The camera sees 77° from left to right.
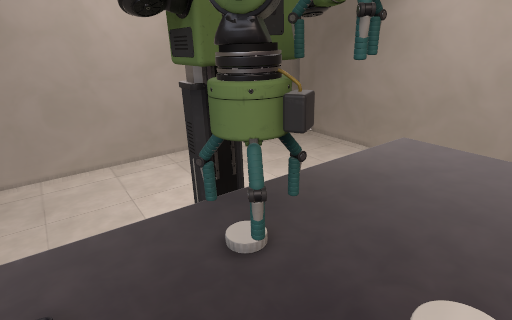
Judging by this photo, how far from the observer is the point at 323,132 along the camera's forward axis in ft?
11.400

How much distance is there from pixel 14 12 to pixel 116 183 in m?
1.331

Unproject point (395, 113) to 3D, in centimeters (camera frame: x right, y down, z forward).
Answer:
(118.1, -39.4, 271.3)

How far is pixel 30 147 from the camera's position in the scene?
2414mm

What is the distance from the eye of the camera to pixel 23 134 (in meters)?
2.368

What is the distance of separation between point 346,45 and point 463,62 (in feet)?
3.427

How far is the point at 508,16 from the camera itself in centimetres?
194.3

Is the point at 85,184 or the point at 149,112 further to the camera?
the point at 149,112

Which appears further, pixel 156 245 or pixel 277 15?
pixel 277 15

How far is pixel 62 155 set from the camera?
2549 millimetres

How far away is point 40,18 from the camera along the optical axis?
7.357 ft

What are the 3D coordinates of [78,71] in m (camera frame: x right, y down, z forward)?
(-1.361, -0.678, 2.456)

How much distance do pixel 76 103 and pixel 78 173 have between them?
1.889ft

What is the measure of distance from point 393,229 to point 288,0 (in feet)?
1.785

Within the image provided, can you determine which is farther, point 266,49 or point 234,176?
point 234,176

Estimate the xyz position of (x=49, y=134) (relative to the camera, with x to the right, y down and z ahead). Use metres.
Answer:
(-1.586, -0.196, 2.460)

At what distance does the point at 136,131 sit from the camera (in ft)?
9.261

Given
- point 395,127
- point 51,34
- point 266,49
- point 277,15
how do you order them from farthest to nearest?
point 395,127 > point 51,34 > point 277,15 > point 266,49

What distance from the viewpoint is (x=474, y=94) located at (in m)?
2.189

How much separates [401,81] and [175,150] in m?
2.086

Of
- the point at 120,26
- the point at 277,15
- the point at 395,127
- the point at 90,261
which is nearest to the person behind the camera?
the point at 90,261

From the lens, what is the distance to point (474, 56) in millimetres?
2139

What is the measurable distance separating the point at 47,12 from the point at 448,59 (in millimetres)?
2854
